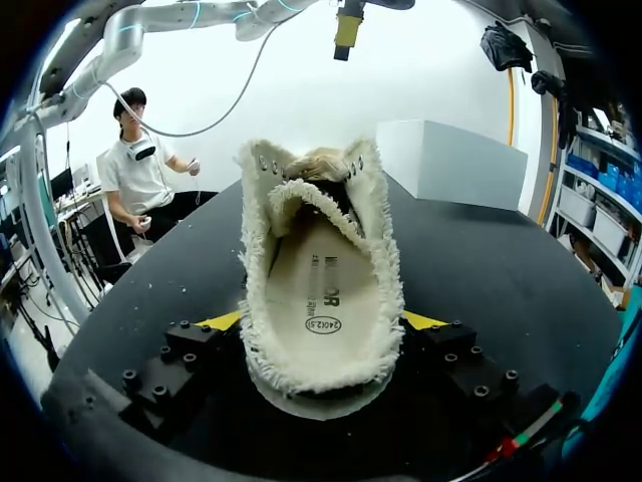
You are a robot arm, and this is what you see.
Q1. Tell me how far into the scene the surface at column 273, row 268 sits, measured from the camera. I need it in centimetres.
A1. Roughly 12.9 cm.

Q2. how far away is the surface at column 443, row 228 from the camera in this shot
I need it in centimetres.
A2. Roughly 24.4 cm.

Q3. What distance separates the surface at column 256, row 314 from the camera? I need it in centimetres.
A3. Roughly 7.4 cm.

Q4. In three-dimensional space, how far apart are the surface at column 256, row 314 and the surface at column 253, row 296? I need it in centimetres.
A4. Roughly 0.8 cm.

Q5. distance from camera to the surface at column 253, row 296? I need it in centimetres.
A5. Roughly 7.9 cm.

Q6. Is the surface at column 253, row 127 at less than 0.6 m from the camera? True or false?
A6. False.

